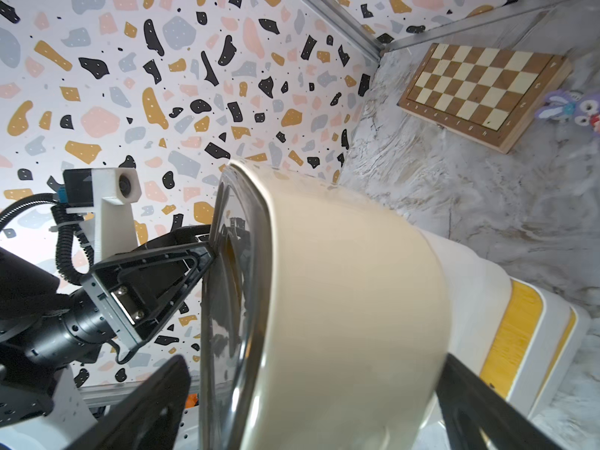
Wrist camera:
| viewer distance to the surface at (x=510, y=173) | 13.9 inches |
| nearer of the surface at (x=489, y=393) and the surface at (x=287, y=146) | The surface at (x=489, y=393) |
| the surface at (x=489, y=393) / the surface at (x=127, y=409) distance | 4.0 inches |
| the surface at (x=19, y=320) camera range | 8.5 inches |
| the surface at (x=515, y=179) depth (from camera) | 13.6 inches |
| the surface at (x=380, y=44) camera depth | 26.2 inches |
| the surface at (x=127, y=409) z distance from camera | 2.8 inches |
